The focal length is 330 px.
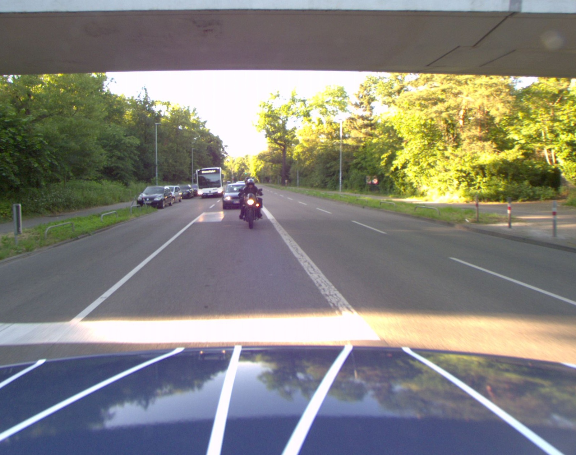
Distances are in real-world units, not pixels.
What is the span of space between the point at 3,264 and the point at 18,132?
981 cm

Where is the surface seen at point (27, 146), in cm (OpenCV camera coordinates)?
(-1126, -338, 1222)

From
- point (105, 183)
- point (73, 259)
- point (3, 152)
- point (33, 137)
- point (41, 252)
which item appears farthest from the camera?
point (105, 183)

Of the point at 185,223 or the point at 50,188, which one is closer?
the point at 185,223

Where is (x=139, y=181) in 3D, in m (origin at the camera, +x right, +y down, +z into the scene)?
(-15.79, -4.67, 32.06)

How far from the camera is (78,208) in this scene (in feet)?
58.1

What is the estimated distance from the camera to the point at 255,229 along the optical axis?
34.7 ft

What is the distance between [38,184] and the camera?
13735mm

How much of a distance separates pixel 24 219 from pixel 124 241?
770 centimetres

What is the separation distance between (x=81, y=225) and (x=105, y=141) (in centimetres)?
2122

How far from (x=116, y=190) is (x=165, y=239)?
18.3 m

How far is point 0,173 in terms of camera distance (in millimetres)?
11486

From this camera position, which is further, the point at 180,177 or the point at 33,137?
the point at 180,177

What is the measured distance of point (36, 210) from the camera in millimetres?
13723

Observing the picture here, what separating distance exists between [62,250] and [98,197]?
14.1m

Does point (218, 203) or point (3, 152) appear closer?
point (3, 152)

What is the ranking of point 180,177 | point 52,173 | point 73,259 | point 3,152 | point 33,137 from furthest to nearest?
1. point 180,177
2. point 52,173
3. point 33,137
4. point 3,152
5. point 73,259

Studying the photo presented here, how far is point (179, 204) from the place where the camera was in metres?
24.7

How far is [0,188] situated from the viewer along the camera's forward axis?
38.1 ft

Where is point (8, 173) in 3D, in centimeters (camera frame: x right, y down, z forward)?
(-1118, -205, 1134)

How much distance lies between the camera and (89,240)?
9711 mm

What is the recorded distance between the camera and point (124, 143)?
28461 millimetres

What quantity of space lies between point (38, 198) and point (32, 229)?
3.75 meters
